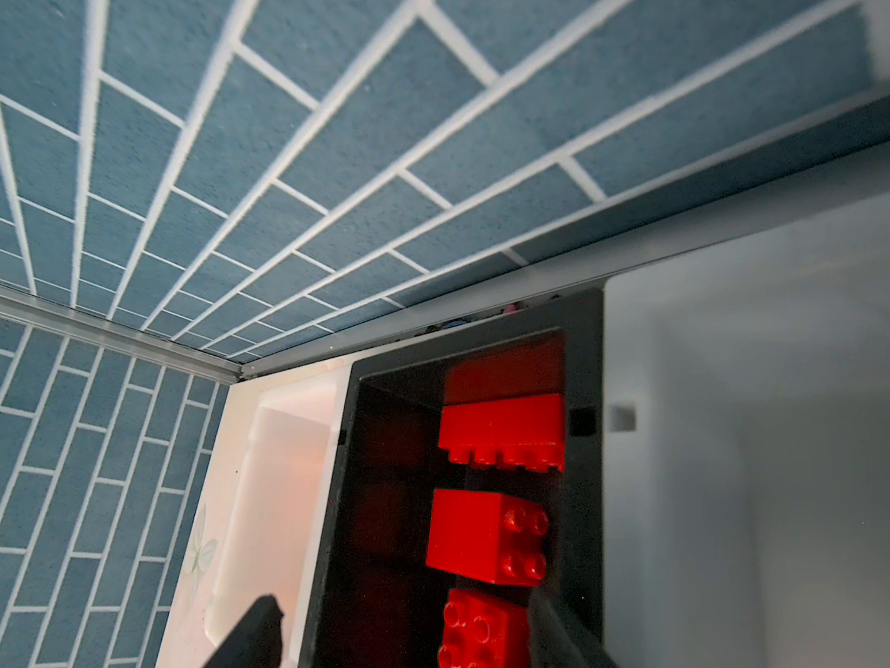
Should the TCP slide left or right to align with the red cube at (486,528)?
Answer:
right
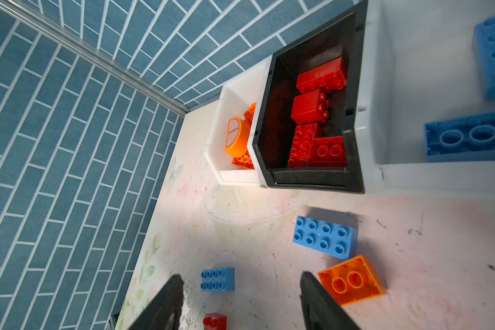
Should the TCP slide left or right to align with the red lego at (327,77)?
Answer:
right
